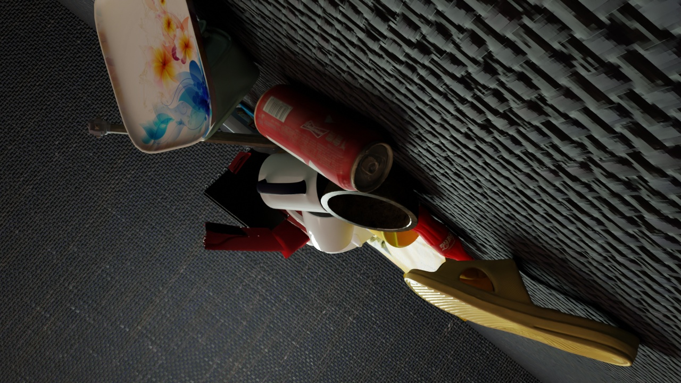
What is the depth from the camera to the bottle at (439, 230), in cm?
67.3
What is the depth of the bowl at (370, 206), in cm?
60.6
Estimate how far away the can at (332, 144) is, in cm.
52.4
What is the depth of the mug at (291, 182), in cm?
65.4
